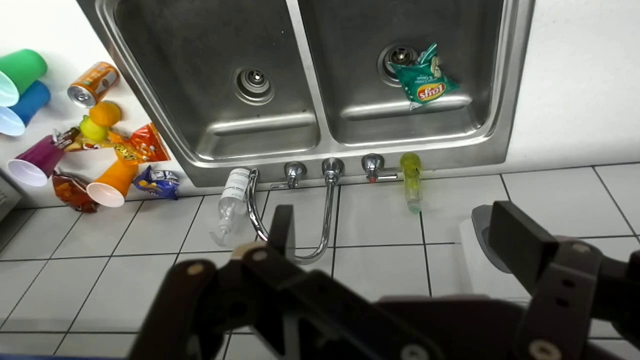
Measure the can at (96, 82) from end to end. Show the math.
Actual size ≈ 11.2 cm
Opposite edges: (74, 102), (114, 67)
Size in pixels = √((114 - 74)² + (102 - 67)²) = 53 px
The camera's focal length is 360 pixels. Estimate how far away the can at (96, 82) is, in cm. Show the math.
Depth = focal length · actual size / size in pixels = 360 · 11.2 / 53 = 76.1 cm
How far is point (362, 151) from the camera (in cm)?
90.1
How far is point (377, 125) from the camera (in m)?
0.933
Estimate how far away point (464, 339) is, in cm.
8.2
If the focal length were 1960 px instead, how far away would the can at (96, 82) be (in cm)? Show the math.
Depth = focal length · actual size / size in pixels = 1960 · 11.2 / 53 = 414.2 cm
